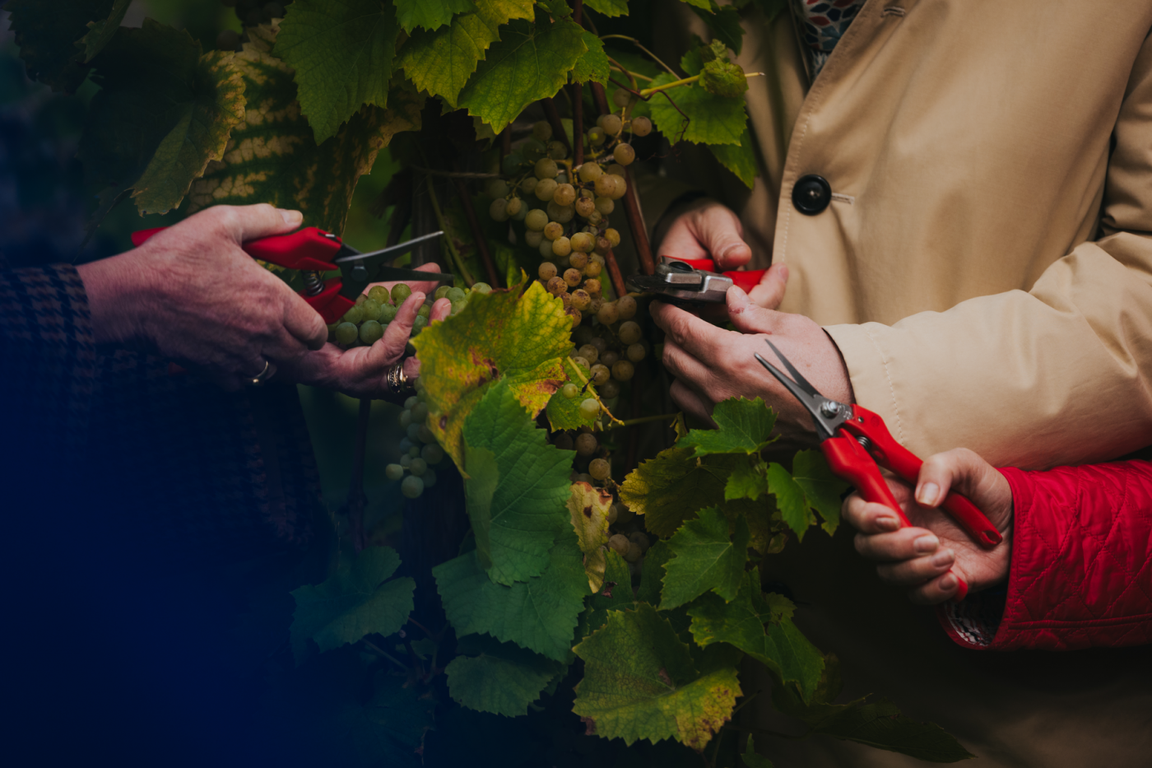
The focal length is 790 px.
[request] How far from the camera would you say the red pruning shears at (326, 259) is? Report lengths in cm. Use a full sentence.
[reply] The range from the camera to the red pruning shears at (326, 259) is 44.4 centimetres.
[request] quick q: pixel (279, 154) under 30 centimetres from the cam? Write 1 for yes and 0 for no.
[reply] 0
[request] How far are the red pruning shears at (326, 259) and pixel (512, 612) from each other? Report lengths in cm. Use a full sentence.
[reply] Pixel (512, 612) lies at a distance from the red pruning shears at (326, 259) of about 22.1 centimetres.
